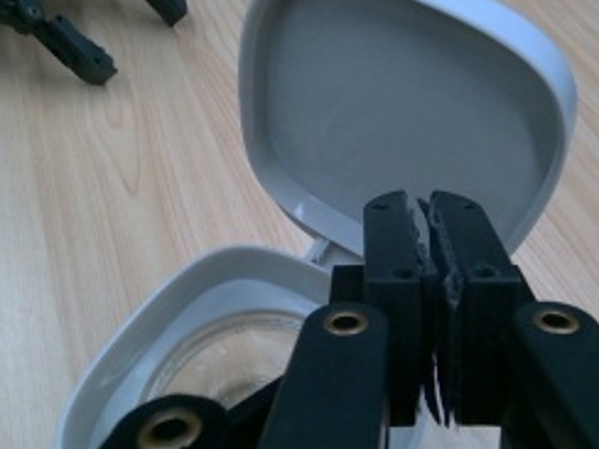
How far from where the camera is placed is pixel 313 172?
0.482 feet

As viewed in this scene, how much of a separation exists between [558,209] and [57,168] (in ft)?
0.905

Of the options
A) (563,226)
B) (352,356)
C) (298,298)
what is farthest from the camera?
(563,226)

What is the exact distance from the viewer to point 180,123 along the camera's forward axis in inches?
12.54

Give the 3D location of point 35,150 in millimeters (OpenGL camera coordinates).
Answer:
(-138, 40, -302)

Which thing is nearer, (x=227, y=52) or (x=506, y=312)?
(x=506, y=312)

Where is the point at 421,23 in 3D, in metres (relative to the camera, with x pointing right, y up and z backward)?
(0.024, 0.040, -0.102)

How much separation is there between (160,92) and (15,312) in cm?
15.0

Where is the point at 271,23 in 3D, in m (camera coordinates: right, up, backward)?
(-0.006, 0.045, -0.120)

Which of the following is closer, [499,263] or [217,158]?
[499,263]

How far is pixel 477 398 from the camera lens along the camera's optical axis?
77 mm

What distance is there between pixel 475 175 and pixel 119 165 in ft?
0.780

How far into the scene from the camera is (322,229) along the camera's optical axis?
0.147 metres

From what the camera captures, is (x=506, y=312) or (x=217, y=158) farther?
(x=217, y=158)

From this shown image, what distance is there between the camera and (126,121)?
1.043ft

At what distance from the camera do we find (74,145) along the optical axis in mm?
306

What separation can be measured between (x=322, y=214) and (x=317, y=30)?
0.052 m

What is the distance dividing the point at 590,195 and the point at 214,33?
267mm

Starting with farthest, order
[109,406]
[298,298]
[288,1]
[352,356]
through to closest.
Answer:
[298,298]
[109,406]
[288,1]
[352,356]

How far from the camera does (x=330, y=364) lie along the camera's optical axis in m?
0.063

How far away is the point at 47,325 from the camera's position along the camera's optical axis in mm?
247

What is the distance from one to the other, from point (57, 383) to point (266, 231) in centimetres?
11.0

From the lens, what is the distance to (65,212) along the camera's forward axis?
281mm
